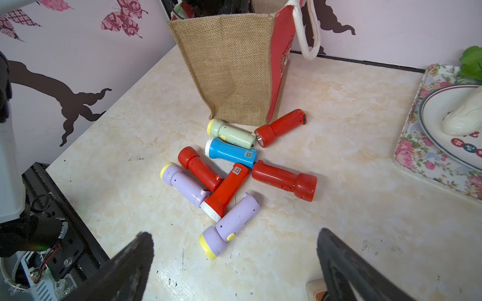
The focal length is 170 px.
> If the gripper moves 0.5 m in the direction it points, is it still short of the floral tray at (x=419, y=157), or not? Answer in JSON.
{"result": false}
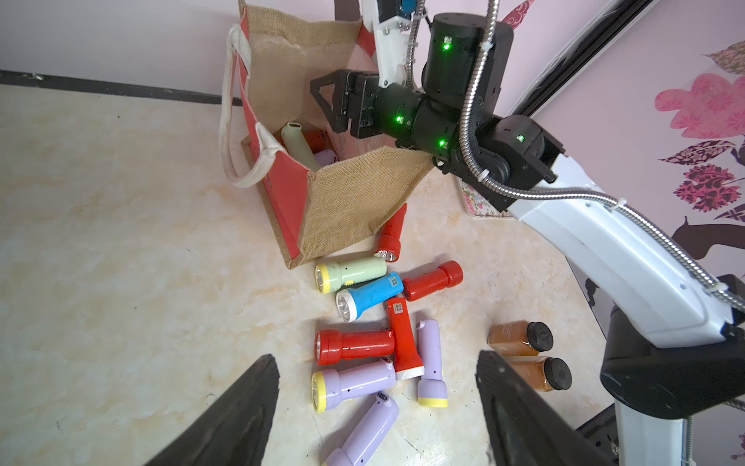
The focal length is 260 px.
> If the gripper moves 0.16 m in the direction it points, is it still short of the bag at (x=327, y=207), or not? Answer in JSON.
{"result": true}
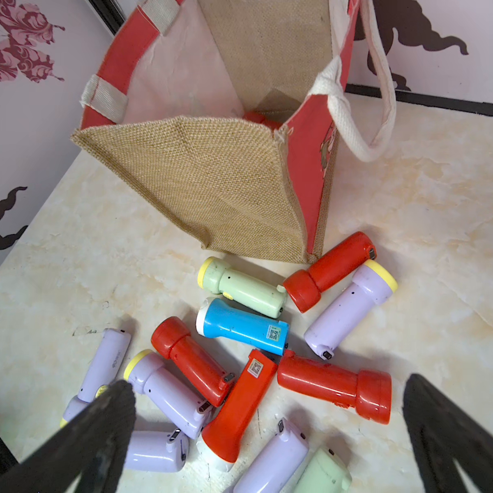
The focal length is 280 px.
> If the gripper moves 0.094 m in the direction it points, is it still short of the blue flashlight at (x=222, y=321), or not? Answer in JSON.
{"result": true}
